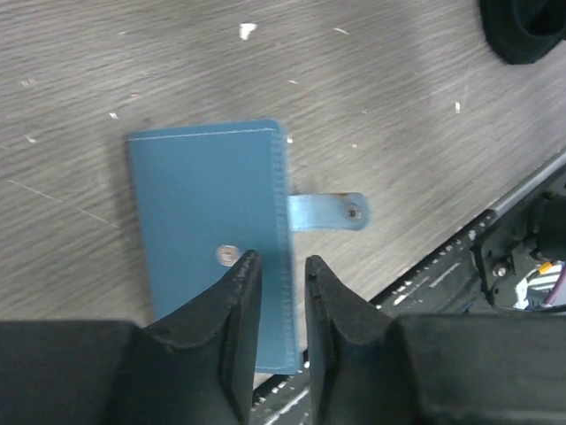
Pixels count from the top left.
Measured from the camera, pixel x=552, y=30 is 29.4 cm away.
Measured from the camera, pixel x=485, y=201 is 33.2 cm away.
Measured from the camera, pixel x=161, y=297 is 17.5 cm away.
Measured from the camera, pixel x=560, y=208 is 34.0 cm away.
